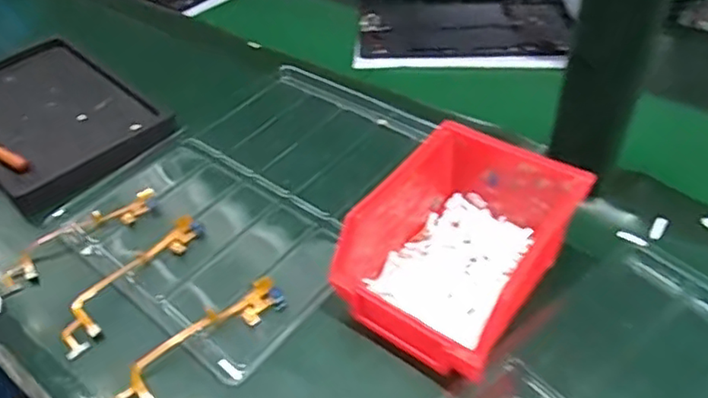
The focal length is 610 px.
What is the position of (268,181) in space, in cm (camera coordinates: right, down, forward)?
(-7.1, -1.5, 50.0)

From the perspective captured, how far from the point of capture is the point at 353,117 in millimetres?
559

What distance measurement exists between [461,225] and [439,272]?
57 millimetres

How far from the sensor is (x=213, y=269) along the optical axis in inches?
17.24

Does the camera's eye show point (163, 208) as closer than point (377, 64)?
Yes

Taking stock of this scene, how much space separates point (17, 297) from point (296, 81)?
319mm

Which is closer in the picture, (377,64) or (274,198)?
(274,198)

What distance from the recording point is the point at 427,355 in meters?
0.36

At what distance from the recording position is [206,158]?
20.50 inches

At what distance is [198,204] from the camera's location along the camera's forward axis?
48.0 cm

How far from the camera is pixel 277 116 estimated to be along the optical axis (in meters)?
0.57

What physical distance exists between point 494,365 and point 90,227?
31.6 cm

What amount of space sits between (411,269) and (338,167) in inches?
5.27

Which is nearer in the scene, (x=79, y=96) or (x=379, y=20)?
(x=79, y=96)

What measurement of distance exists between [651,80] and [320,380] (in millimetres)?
573

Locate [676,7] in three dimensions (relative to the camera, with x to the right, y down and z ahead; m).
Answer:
(0.359, -0.215, 0.699)

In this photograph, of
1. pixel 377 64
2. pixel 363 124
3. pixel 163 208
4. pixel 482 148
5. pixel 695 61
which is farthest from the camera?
pixel 695 61

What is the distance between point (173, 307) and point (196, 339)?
0.148 feet

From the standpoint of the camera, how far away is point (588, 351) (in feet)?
1.25

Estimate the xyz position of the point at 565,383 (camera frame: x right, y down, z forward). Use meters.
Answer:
(0.120, 0.106, 0.363)

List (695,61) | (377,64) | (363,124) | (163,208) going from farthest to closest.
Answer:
(695,61) > (377,64) > (363,124) > (163,208)

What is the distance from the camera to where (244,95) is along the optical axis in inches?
23.21

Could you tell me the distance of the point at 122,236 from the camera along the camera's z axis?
18.21 inches
